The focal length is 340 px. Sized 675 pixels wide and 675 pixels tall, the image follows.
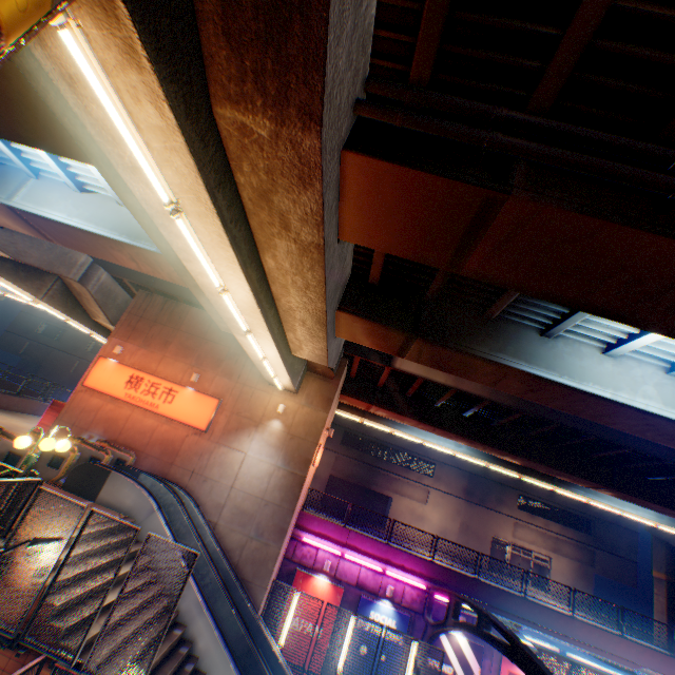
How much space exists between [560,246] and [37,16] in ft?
20.0

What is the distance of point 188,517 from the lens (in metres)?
12.6

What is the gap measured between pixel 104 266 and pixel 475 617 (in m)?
27.4

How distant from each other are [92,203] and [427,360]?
12.4 m

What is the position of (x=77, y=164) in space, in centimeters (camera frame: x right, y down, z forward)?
(-807, -539, 1048)

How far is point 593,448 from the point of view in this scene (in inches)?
738

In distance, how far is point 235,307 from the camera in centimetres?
830

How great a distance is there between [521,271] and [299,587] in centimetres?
1875

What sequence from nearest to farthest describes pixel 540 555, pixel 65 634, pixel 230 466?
pixel 65 634 → pixel 230 466 → pixel 540 555

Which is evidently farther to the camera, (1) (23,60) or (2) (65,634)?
(2) (65,634)

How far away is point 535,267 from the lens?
19.1ft

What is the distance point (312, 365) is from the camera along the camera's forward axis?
54.7 ft

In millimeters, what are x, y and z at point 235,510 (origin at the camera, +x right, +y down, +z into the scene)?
(-4490, 7655, 14891)

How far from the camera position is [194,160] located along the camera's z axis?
4137mm

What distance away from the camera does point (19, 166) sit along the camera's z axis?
11227mm

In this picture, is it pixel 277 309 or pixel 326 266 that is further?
pixel 277 309

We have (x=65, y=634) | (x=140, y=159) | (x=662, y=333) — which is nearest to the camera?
(x=140, y=159)

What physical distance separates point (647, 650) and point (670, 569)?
1420 cm

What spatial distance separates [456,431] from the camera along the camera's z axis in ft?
64.7

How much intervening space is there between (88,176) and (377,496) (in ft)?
129

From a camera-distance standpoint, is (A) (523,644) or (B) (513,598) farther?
(B) (513,598)

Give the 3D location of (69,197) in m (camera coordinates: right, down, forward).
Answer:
(-9.10, -4.74, 11.44)

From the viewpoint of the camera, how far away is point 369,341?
11.3 meters
